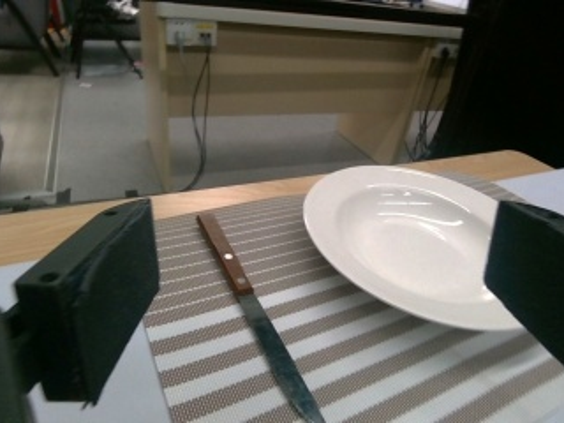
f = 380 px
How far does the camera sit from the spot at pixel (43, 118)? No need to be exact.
7 feet
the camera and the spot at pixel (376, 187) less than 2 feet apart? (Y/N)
Y
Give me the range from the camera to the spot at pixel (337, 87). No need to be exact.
6 feet
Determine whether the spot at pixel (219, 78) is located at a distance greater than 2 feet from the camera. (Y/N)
Y
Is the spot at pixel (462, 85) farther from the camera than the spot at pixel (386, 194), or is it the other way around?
The spot at pixel (462, 85)
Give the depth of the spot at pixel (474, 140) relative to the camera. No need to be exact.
5 feet
